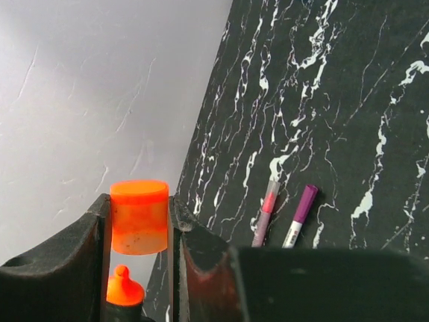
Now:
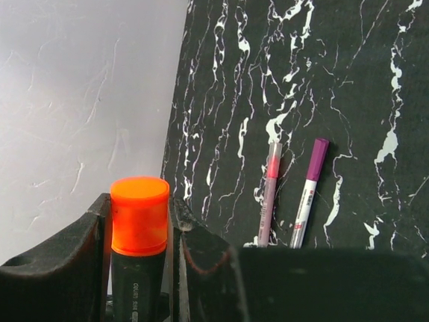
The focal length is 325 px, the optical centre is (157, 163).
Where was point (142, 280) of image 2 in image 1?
moved
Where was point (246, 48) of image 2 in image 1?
[265, 87]
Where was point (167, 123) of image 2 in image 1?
[189, 141]
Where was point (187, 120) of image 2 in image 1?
[206, 142]
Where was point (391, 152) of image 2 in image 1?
[365, 211]
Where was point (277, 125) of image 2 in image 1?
[279, 164]
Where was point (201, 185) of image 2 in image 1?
[209, 205]
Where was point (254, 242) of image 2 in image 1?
hidden
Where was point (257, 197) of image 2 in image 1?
[253, 227]
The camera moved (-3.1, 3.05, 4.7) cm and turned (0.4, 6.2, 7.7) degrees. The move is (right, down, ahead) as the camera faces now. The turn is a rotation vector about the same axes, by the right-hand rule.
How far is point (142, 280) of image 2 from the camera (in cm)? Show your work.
Same point in image 1: it moved, so can't triangulate
Depth by eye ≈ 16.4 cm
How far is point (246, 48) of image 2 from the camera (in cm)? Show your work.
Same point in image 1: (265, 87)
Lens distortion: small
With the camera's turn undone = (265, 87) rotated by (-0.4, -6.2, -7.7) degrees = (217, 80)
Shift in y = 80 - 48 = 32 px
Pixels from centre = 80 - 163 = -83 px
Depth = (focal length * move down - pixels from centre * move ahead) / shift = (325 * 3.05 - (-83) * 4.7) / 32 = (991.25 - (-390.1)) / 32 = 1381.35 / 32 = 43.2 cm
